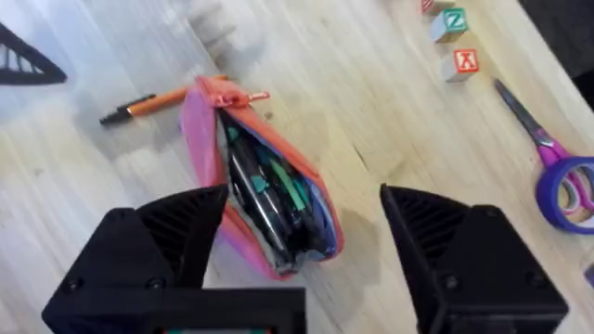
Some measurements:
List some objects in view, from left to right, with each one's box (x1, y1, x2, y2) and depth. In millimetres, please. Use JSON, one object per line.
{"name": "orange pen", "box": [99, 74, 228, 126], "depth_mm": 379}
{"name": "pink pencil case", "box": [181, 76, 344, 279], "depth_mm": 303}
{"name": "black pen", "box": [219, 111, 293, 262], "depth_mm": 352}
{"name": "wooden letter block", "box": [431, 7, 468, 43], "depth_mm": 418}
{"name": "wooden letter block", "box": [442, 49, 479, 83], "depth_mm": 412}
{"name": "purple scissors", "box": [495, 79, 594, 234], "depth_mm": 434}
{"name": "blue tape roll", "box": [536, 157, 594, 235], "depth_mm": 414}

